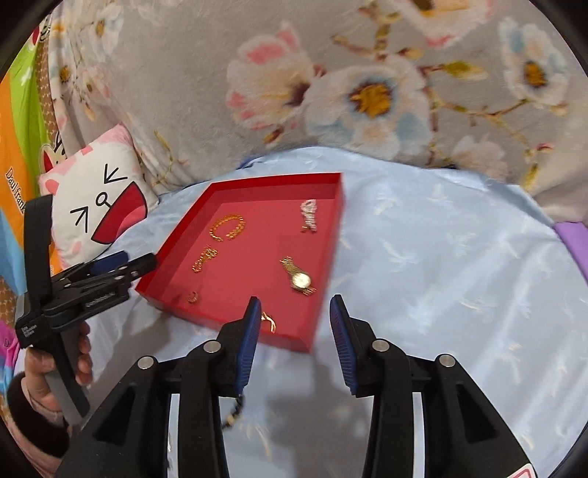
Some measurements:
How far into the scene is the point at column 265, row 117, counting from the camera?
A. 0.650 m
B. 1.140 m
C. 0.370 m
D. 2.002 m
C.
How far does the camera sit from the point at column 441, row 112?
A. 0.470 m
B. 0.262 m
B.
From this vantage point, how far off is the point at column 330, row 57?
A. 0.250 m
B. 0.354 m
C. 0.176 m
A.
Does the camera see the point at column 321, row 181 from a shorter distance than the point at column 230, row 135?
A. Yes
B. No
A.
